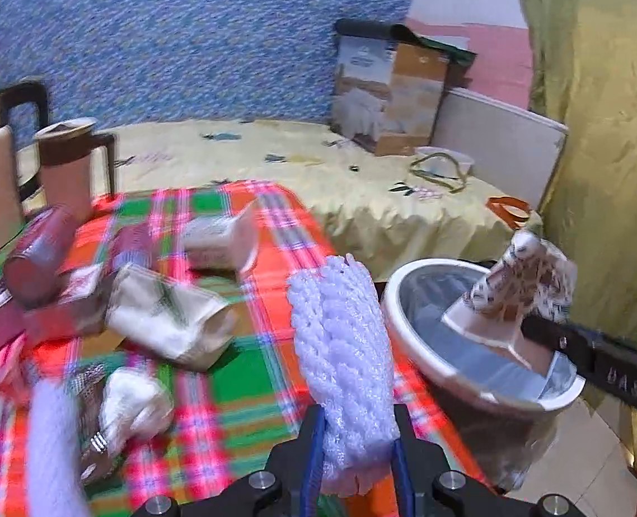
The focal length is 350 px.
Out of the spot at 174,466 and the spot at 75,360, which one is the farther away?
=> The spot at 75,360.
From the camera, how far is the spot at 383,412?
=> About 4.2 inches.
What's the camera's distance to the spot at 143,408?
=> About 6.2 inches.
